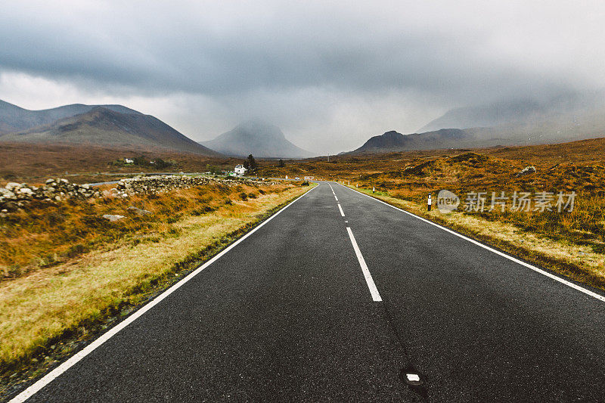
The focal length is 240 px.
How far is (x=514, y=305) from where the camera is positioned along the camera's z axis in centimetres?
386

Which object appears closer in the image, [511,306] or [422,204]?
[511,306]

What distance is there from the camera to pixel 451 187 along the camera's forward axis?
31.1 metres

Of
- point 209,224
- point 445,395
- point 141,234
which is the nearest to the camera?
point 445,395

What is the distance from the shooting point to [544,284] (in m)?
4.61

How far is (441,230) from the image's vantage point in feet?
30.9

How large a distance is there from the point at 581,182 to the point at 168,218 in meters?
28.6

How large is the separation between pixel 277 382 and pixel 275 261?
3.60 metres

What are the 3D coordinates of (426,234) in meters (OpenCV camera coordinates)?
(4.54, 1.19, 8.72)

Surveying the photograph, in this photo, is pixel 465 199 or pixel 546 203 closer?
pixel 546 203

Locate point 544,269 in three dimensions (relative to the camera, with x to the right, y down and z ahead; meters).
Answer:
(5.51, 1.55, 5.41)

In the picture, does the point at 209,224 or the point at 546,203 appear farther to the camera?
the point at 546,203

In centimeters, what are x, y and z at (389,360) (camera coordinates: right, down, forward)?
(98, 178, 265)

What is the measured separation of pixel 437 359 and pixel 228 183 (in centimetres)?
2632

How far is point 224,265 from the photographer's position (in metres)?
5.74

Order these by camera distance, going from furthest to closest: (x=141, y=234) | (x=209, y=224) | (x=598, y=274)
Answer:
1. (x=209, y=224)
2. (x=141, y=234)
3. (x=598, y=274)

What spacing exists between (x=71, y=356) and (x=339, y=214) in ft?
37.2

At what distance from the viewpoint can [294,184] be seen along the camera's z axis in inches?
1983

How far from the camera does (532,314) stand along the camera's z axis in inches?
141

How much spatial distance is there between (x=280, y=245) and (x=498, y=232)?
8.21 m

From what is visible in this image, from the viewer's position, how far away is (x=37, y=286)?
4617 mm

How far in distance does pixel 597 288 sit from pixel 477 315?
3.10 metres

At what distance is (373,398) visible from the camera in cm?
219
